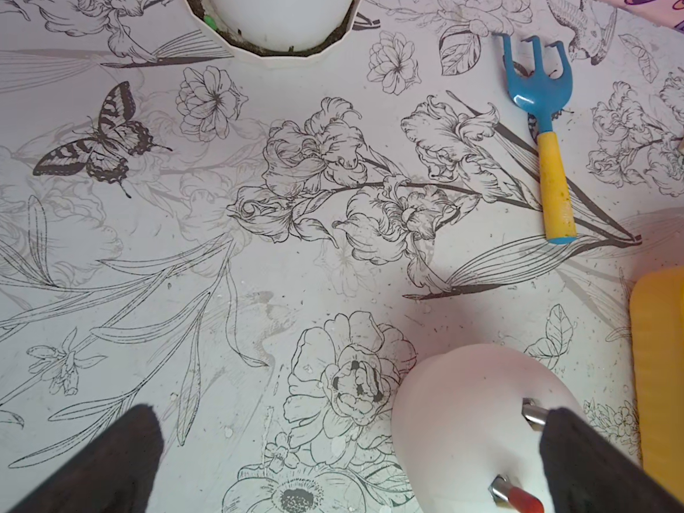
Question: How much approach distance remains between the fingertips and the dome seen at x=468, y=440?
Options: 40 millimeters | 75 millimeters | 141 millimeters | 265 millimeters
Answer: 75 millimeters

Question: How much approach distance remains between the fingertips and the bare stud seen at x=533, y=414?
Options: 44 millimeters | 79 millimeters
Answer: 79 millimeters

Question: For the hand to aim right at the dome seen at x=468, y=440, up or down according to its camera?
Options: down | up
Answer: down

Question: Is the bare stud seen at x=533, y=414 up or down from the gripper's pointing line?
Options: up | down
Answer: down

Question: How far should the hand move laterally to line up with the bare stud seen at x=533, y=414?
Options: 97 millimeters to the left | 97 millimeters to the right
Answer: 97 millimeters to the right

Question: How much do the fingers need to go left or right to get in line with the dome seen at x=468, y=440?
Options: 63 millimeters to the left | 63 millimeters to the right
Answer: 63 millimeters to the right

